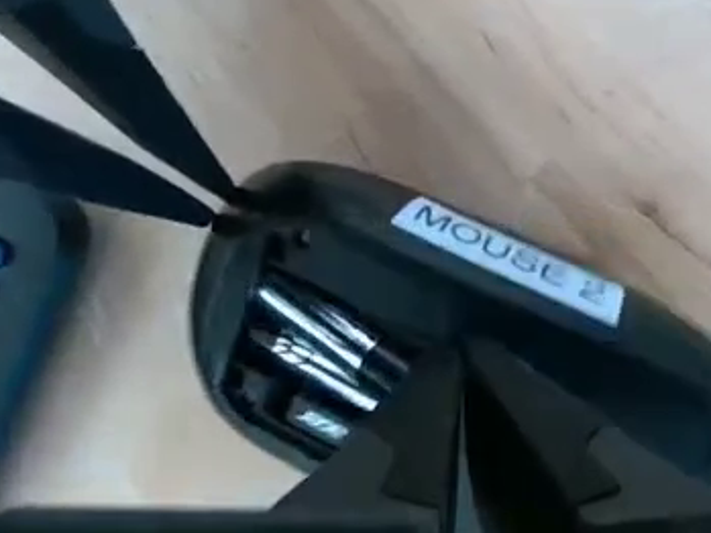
1. Guess how far the spot at (155, 302) is from the lens.
a: 9.2 cm
b: 16.9 cm
c: 5.0 cm
b: 16.9 cm
2. How far off is the battery @ (331, 346) from whoever took this picture?
a: 11.8 cm
b: 3.5 cm
c: 6.5 cm
d: 21.5 cm
a: 11.8 cm
3. What distance is the spot at (249, 470) from the camera at?
a: 8.0 cm
b: 16.2 cm
b: 16.2 cm
4. Between the spot at (583, 68) and the spot at (441, 304), which is further from where the shot was taken?
a: the spot at (583, 68)
b: the spot at (441, 304)
a: the spot at (583, 68)
